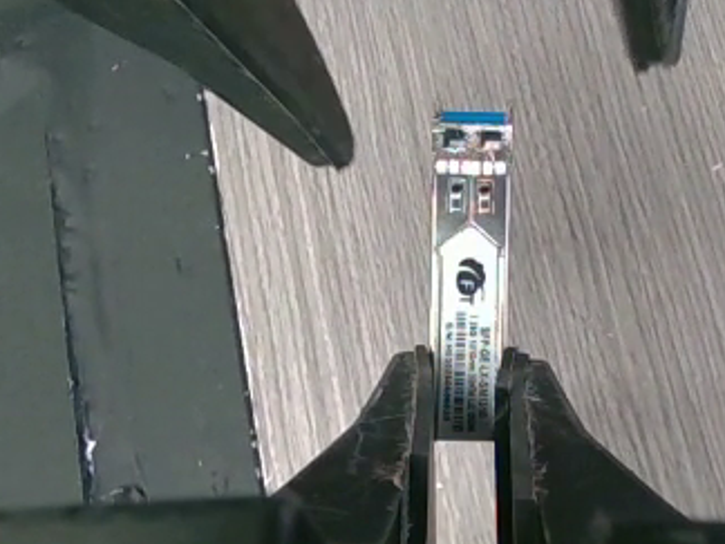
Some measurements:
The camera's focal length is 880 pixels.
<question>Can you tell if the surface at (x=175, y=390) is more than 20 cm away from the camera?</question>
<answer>Yes</answer>
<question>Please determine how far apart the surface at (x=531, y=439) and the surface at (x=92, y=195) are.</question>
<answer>They're about 27.0 cm apart.</answer>
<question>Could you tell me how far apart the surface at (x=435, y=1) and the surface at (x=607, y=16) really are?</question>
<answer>Roughly 6.4 cm in a straight line.</answer>
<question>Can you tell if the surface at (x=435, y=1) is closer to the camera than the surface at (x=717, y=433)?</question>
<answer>No</answer>
